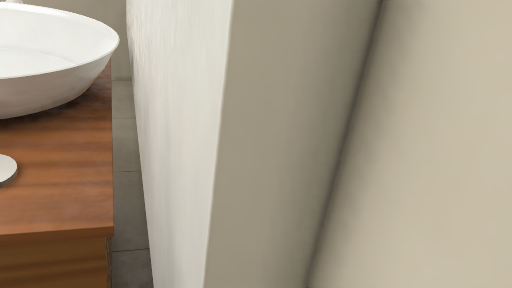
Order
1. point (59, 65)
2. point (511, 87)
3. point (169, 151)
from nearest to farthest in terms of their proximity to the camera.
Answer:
1. point (511, 87)
2. point (169, 151)
3. point (59, 65)

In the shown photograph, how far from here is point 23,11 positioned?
1.55 metres

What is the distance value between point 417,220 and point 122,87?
3.36 metres

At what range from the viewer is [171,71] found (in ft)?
1.60

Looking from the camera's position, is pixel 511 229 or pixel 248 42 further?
pixel 248 42

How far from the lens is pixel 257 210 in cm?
31.6

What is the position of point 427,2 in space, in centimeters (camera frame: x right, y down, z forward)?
(8.1, -6.7, 22.1)

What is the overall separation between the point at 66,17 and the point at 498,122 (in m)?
1.59

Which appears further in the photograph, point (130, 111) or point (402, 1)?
point (130, 111)

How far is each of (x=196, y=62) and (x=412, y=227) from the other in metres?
0.19

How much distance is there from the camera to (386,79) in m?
0.26

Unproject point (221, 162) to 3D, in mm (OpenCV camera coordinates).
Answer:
(-21, 11, 287)

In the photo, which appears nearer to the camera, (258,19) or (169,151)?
(258,19)

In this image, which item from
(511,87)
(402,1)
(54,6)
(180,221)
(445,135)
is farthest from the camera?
(54,6)

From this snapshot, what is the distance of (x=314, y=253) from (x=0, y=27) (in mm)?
1567

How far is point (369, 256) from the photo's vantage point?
27.8 centimetres

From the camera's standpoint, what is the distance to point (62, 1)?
3.09 metres

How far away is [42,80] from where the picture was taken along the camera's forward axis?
1153 millimetres

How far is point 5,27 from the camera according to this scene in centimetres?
155.5

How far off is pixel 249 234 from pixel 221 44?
13.6cm

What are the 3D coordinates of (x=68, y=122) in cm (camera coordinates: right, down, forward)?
(-50.7, -5.8, 126.2)

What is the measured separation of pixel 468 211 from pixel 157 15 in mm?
515

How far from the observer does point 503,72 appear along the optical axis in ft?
0.59
